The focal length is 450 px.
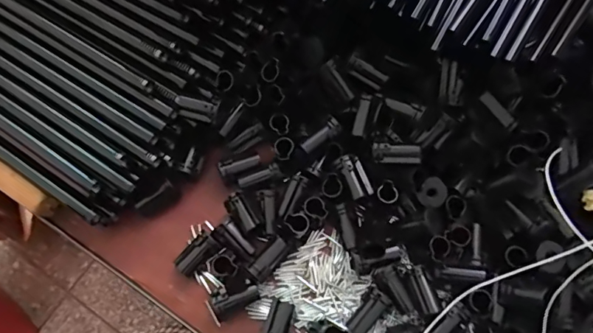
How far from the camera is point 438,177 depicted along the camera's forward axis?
33.6cm

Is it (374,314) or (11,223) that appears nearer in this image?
(374,314)

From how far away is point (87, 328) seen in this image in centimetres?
103.4

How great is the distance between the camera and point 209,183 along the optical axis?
1.223 feet

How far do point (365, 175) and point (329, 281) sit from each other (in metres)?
0.087

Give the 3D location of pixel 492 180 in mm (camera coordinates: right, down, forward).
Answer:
(150, 10, 346)

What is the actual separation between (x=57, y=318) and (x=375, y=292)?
98.0 centimetres

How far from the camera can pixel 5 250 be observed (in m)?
1.103

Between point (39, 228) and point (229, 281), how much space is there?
883 millimetres

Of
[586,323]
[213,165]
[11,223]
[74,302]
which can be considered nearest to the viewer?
[586,323]

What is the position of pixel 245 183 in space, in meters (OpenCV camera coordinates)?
(-0.040, 0.014, 0.361)

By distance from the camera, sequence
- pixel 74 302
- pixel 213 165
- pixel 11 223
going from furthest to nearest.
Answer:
pixel 74 302 → pixel 11 223 → pixel 213 165

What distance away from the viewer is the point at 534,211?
0.323m

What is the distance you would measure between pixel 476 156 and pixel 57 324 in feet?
3.428

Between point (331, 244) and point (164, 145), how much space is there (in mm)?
154

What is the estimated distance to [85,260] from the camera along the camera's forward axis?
3.557ft

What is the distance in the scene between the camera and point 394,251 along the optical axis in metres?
0.336

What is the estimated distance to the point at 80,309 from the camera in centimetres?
105.1

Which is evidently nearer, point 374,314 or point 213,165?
point 374,314

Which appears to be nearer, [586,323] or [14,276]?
[586,323]

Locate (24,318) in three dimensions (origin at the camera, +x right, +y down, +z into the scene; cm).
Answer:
(-62.5, 35.0, 103.7)

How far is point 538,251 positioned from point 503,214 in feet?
0.112

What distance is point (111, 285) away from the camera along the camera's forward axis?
41.88 inches
